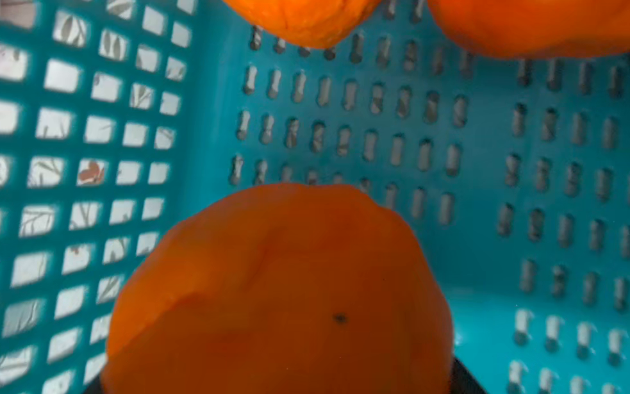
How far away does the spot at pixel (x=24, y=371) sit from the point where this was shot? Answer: Around 10.7 cm.
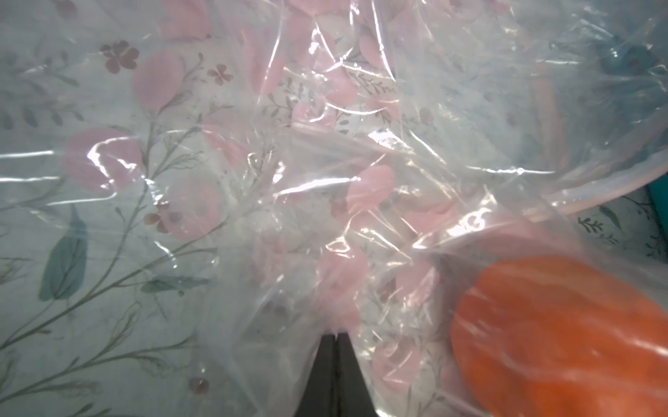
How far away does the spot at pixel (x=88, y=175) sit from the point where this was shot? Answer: Around 10.1 cm.
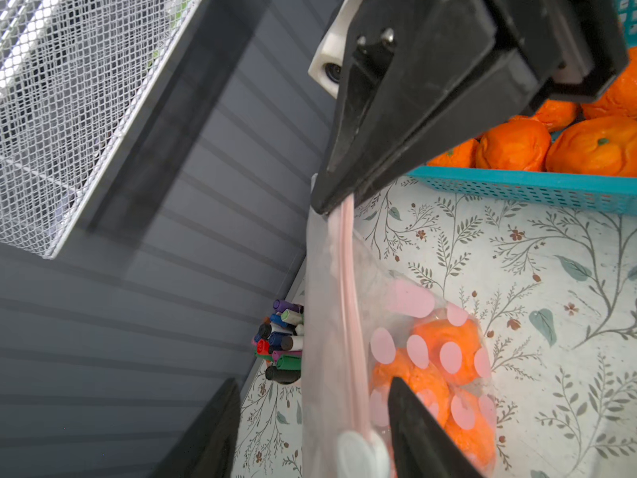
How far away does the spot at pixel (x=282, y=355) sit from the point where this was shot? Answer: Around 29.3 cm.
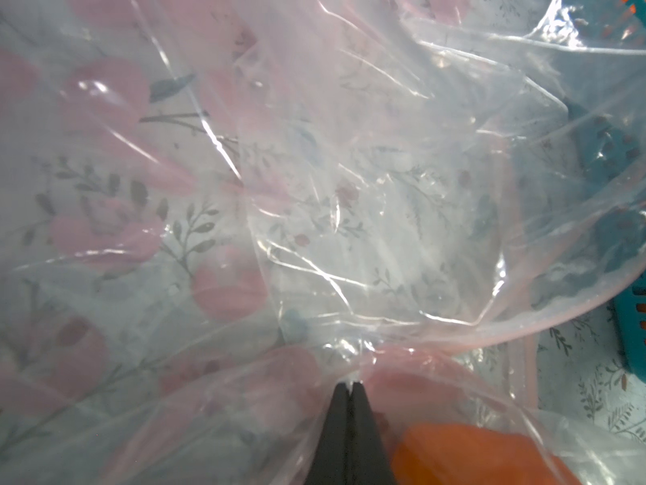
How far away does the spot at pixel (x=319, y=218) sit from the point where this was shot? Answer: Around 11.7 cm.
